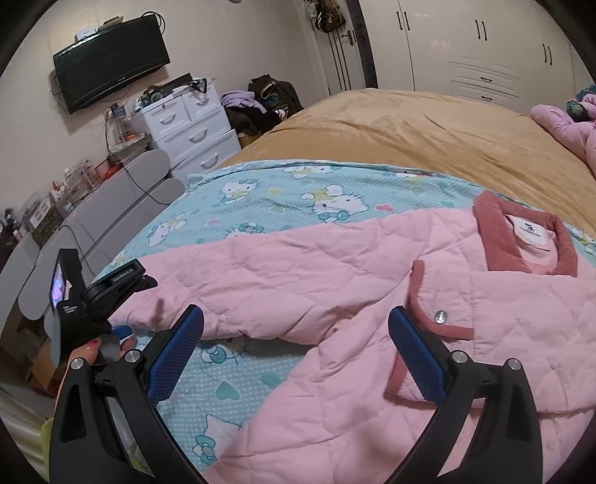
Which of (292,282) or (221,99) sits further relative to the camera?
(221,99)

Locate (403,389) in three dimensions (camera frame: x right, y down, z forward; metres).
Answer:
(0.093, 0.125, 0.152)

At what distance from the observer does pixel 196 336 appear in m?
0.100

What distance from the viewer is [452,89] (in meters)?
1.452

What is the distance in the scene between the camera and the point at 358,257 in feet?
0.911

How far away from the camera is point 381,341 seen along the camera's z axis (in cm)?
20.3

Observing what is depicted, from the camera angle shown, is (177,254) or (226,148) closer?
(177,254)

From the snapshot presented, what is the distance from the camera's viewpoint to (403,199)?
1.235 feet

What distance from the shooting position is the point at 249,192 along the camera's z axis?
19.80 inches

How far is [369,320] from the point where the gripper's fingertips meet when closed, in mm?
121

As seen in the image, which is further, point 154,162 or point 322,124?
point 154,162

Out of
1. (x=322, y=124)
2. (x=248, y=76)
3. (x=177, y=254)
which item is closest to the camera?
(x=177, y=254)

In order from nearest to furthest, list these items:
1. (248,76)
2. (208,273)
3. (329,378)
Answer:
(329,378)
(208,273)
(248,76)

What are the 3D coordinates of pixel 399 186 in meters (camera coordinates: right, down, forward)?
(0.201, -0.113, 0.401)

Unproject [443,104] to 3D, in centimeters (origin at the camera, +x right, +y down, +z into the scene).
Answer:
(75.5, -72.0, 82.6)

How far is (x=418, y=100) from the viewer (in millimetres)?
915

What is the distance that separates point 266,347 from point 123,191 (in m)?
1.108

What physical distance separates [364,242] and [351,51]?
278.2 cm

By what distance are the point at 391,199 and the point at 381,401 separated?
331mm

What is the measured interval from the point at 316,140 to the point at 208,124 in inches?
38.48

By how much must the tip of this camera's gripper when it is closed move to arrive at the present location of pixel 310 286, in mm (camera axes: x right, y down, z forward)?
(15, 10, 125)

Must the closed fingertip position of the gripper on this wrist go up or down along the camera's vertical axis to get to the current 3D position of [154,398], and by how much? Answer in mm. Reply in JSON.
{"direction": "down", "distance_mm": 18}

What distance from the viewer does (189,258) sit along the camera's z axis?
34.0 centimetres

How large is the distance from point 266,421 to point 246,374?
0.241ft

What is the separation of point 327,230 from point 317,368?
188 mm

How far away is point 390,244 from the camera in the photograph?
0.280 metres

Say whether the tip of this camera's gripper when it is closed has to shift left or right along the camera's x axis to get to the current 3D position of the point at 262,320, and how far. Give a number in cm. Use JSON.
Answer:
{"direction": "left", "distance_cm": 3.5}
